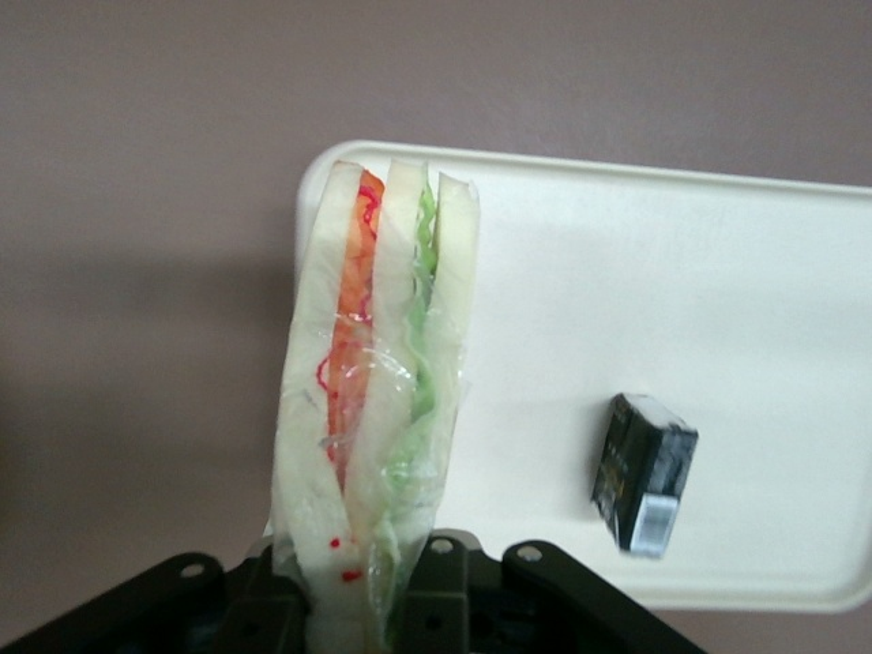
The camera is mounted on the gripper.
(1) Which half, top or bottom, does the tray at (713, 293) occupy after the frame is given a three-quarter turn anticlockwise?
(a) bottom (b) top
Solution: (a)
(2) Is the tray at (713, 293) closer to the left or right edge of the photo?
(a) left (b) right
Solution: (b)
